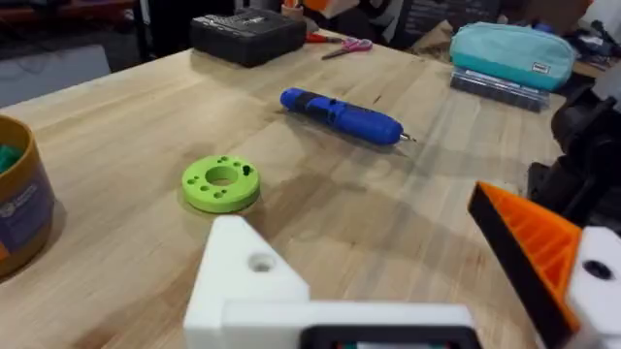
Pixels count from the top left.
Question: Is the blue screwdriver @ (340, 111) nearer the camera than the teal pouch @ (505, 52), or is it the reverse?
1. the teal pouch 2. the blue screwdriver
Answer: 2

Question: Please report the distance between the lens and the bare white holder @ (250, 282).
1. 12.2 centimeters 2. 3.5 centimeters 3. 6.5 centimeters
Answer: 1

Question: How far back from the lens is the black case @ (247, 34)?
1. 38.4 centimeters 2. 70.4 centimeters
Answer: 2

